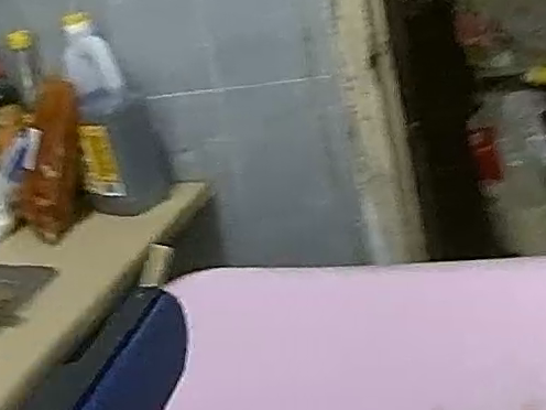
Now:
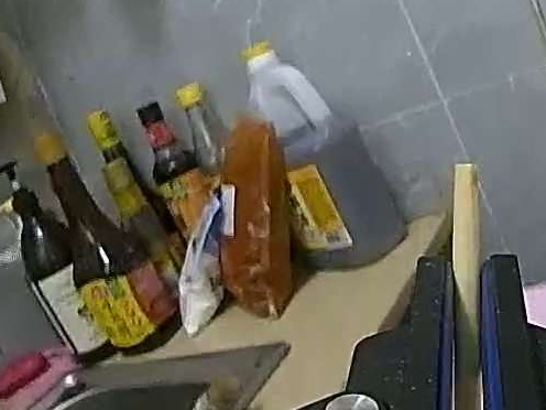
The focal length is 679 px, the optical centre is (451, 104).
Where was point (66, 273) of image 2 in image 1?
out of view
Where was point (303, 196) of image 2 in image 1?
[90, 148]
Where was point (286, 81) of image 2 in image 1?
[93, 49]
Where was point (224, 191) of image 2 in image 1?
[30, 132]
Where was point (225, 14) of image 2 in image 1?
out of view
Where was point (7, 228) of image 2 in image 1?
out of view
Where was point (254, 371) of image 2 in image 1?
[24, 288]
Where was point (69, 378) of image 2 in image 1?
out of view
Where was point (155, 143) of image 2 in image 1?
out of view
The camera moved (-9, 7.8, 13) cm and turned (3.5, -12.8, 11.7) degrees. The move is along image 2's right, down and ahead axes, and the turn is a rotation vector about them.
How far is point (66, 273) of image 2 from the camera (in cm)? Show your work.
In image 1: out of view, so can't triangulate
Depth by eye: about 67.2 cm
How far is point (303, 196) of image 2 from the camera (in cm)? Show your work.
In image 1: (90, 148)
Lens distortion: too large to triangulate
Depth by eye: about 68.5 cm
